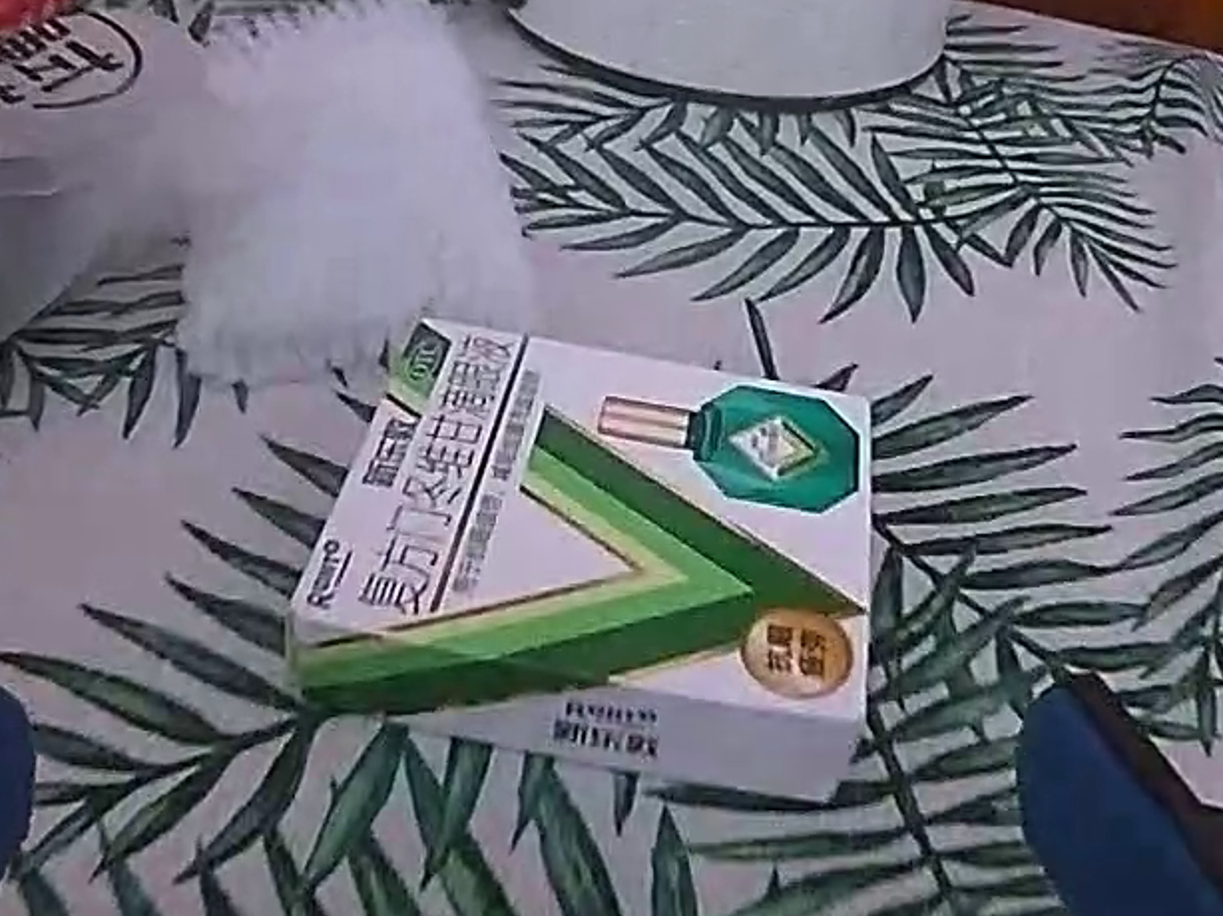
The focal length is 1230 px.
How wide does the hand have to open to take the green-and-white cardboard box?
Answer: 3.0 inches
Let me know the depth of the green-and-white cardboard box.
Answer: 6.7 inches
